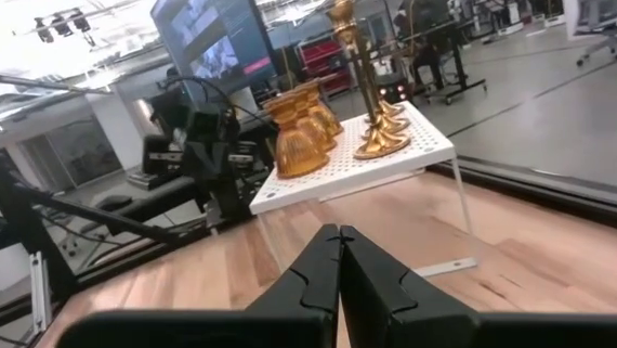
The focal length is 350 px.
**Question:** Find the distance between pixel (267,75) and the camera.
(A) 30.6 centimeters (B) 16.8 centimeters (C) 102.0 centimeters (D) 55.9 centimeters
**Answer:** C

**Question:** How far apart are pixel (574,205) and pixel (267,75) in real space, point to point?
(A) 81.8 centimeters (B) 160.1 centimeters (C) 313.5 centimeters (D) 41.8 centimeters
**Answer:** A

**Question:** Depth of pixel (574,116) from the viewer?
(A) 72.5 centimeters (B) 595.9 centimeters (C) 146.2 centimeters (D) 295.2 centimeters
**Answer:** D

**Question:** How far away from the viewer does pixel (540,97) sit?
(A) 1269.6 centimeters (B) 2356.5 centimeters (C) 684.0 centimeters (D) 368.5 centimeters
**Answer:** D

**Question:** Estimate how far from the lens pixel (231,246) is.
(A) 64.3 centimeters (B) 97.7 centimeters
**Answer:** A

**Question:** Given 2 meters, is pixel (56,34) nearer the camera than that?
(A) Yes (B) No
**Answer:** B

